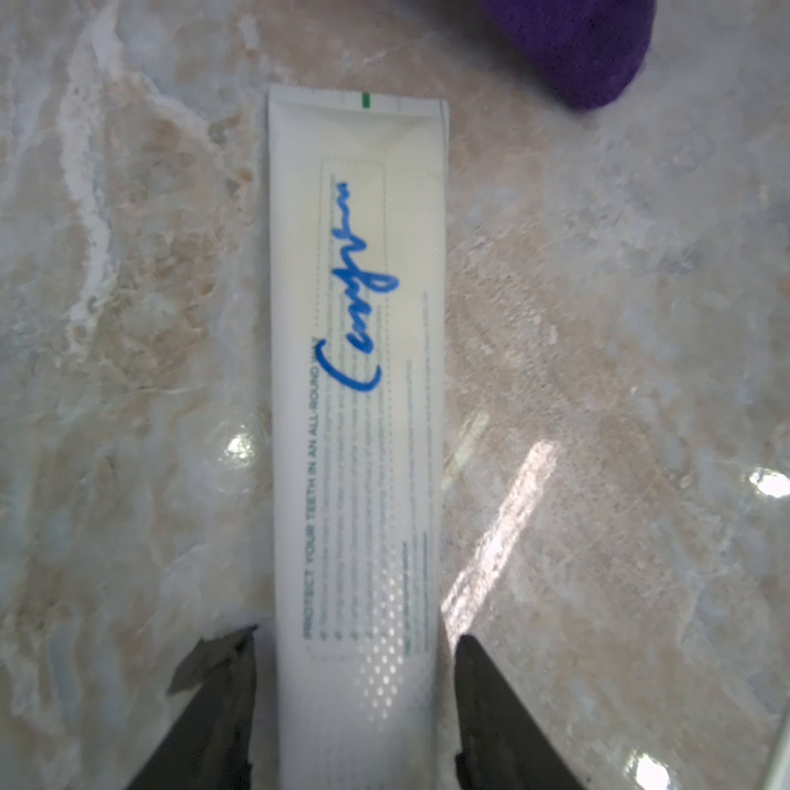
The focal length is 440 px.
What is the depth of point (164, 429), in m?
0.106
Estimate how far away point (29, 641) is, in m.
0.098
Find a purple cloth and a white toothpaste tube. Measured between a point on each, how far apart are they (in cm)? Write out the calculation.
Purple cloth: at (583, 39), depth ~ 11.5 cm
White toothpaste tube: at (359, 157), depth ~ 11.7 cm
Difference across the image ~ 6.5 cm
Depth difference = 11.7 - 11.5 = 0.2 cm
Total distance = sqrt(difference across the image**2 + depth difference**2) = sqrt(6.5**2 + 0.2**2) = 6.5 cm
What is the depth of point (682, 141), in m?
0.133
